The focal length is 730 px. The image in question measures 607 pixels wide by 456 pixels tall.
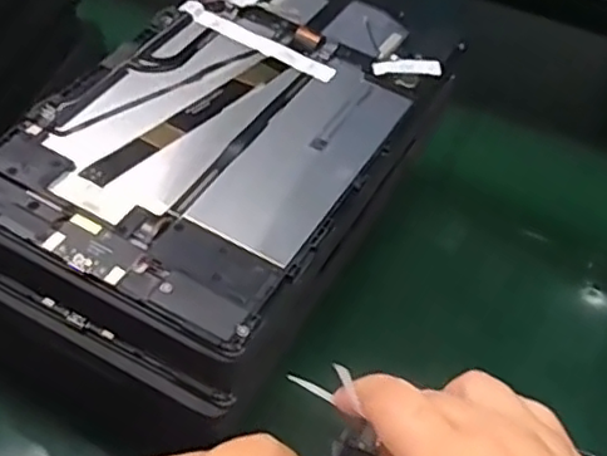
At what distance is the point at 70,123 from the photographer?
1.160 ft

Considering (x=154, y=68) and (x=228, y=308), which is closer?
(x=228, y=308)

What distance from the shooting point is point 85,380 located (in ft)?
1.308

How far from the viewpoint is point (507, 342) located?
0.413 metres

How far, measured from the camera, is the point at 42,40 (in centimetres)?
50.9

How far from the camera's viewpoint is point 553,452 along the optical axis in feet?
0.792

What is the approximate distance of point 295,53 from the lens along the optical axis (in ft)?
1.304

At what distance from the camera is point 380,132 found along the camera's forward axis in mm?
360

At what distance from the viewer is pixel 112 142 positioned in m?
0.347

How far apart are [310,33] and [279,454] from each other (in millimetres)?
230

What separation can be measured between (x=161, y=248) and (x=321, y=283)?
0.080m

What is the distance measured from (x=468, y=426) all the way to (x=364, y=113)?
0.181 meters

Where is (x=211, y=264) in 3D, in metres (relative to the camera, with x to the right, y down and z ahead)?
(-0.037, 0.015, 0.302)

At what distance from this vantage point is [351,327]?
1.298ft

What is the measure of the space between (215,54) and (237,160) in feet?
0.257

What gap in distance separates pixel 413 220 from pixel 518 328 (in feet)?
0.346

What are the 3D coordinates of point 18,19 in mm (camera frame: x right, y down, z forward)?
(-174, -128, 472)

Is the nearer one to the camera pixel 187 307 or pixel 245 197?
pixel 187 307

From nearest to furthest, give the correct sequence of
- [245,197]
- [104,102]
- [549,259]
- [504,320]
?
[245,197]
[104,102]
[504,320]
[549,259]

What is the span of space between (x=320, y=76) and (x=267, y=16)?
2.09 inches

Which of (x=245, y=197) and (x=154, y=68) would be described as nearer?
(x=245, y=197)

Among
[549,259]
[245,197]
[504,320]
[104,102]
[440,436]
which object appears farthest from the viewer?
[549,259]

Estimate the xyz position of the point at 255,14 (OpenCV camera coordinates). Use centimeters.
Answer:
(-2.6, -11.9, 41.6)
